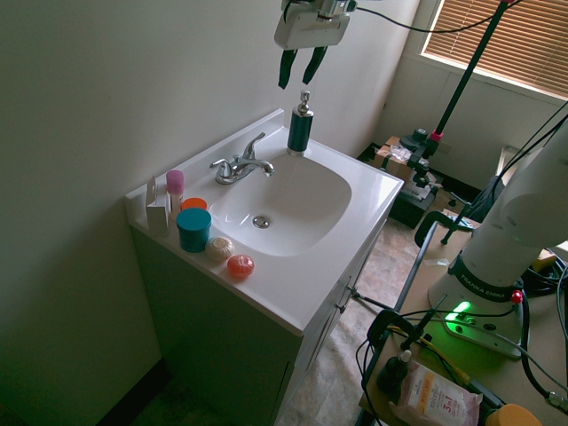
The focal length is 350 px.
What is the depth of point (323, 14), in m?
0.714
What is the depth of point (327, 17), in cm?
72.1
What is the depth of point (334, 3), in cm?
69.0
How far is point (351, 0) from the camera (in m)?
0.583
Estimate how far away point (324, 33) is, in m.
0.769
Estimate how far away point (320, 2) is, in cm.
68.6
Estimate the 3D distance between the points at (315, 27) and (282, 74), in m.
0.120
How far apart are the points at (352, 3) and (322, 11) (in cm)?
9.6
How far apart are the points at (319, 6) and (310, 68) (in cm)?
16.9
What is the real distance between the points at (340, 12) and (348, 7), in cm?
3.5
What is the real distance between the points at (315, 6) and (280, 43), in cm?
9.6
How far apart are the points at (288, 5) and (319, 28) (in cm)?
10.8
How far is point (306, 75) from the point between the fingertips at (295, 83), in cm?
4.2
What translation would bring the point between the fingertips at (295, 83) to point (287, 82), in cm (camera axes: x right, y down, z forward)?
-2.0, 1.3, -4.6
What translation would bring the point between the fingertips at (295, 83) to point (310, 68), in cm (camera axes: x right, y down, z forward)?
3.7, -3.7, 0.1
